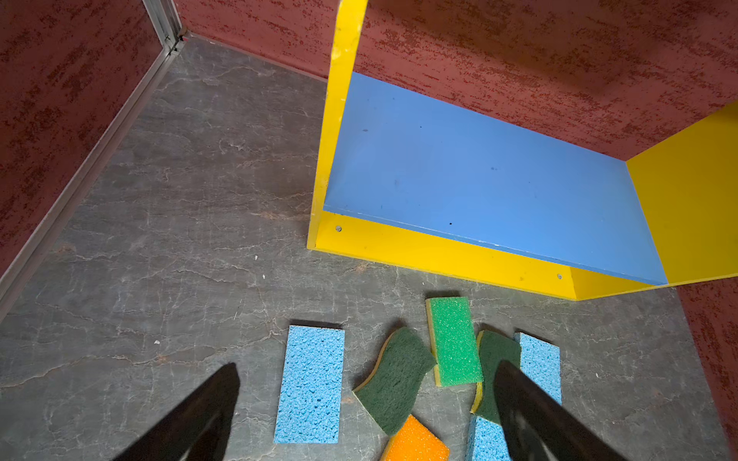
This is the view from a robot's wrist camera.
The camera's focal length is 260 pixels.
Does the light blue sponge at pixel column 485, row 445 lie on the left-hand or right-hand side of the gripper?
right
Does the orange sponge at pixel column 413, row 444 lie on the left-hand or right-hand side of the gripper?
right
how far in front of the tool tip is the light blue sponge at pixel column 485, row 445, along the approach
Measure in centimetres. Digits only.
12.7
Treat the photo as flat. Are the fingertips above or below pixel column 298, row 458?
above
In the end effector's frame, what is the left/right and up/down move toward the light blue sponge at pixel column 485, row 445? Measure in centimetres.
right 16.4, down 31.4
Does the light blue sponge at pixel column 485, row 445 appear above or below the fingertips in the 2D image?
below
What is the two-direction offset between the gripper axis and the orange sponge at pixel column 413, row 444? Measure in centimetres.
right 6.2, down 28.5
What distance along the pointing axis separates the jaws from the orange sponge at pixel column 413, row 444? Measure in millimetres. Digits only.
116
